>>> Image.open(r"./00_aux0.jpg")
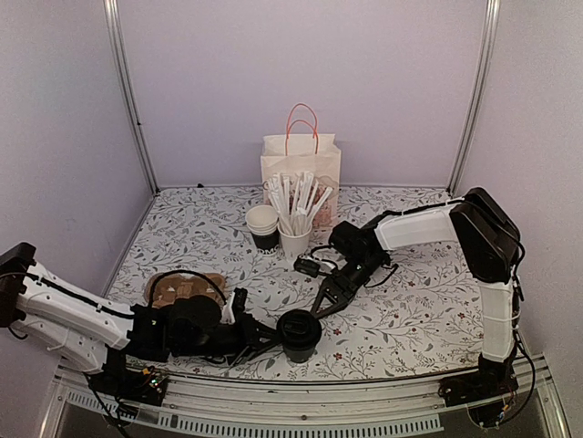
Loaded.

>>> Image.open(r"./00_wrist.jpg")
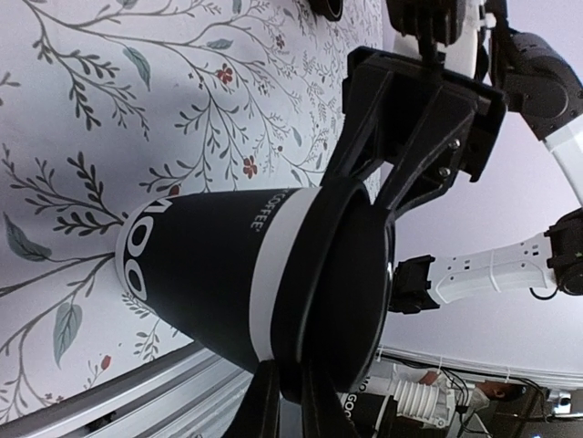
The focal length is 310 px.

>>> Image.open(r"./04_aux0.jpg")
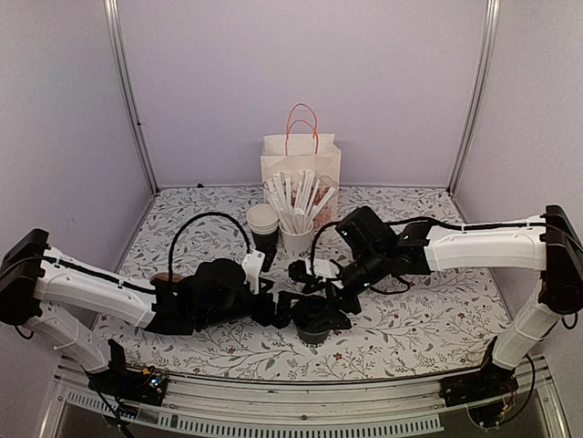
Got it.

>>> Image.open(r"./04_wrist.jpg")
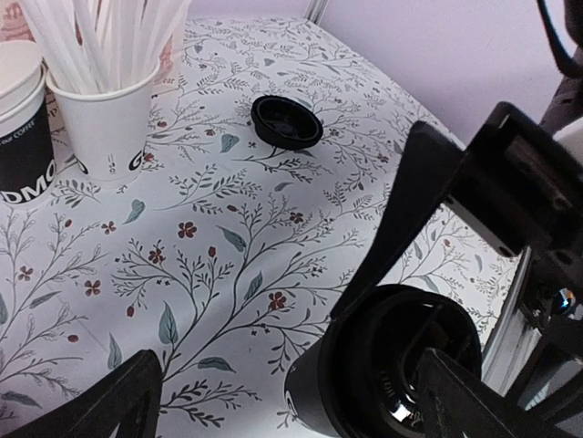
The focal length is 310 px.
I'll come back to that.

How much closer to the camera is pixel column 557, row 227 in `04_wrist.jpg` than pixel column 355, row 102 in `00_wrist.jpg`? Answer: 6.0cm
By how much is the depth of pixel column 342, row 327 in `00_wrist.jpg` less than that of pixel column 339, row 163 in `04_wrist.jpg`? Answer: 28.6cm
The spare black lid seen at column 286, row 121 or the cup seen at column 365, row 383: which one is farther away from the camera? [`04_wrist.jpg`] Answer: the spare black lid
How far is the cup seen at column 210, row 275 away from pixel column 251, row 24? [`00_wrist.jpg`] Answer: 20.6cm
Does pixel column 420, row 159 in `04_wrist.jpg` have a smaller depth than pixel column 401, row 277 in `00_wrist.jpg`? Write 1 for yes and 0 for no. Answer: 1
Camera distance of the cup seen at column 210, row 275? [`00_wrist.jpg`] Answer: 9.8cm
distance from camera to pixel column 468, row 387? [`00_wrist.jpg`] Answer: 60.5cm
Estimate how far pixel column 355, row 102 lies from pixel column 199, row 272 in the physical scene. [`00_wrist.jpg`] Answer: 11.1cm
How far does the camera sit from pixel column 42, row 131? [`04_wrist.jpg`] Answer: 17.8cm
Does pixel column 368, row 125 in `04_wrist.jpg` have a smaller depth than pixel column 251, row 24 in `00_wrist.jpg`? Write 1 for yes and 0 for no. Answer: 0
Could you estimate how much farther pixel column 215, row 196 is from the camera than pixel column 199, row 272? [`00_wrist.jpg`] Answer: 2.2cm
